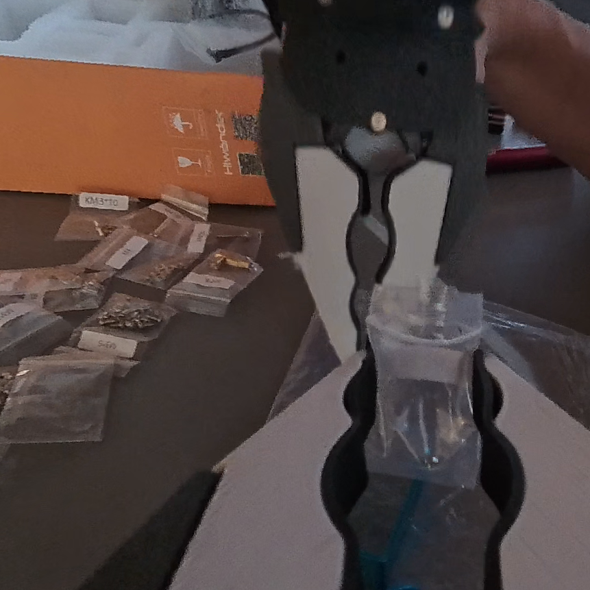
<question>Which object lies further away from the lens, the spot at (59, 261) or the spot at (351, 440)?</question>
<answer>spot at (59, 261)</answer>
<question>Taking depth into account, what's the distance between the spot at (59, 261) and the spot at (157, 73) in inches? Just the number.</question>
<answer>5.1</answer>
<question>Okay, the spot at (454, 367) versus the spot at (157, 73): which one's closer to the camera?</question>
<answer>spot at (454, 367)</answer>
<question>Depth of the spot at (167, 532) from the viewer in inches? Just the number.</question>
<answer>3.3</answer>
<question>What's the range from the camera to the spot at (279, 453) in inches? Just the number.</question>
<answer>3.8</answer>
